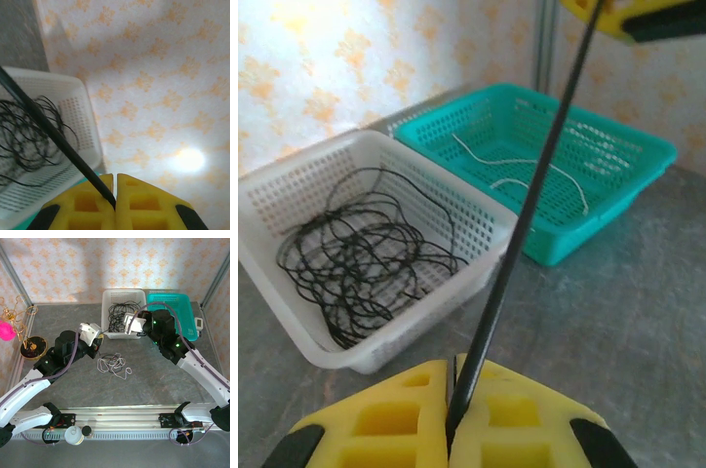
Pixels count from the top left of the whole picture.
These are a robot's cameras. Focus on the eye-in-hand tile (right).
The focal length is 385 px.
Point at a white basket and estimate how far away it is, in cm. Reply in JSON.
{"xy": [244, 208], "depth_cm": 53.1}
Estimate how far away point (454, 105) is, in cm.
66.4
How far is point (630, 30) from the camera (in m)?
0.146
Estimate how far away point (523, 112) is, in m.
0.694
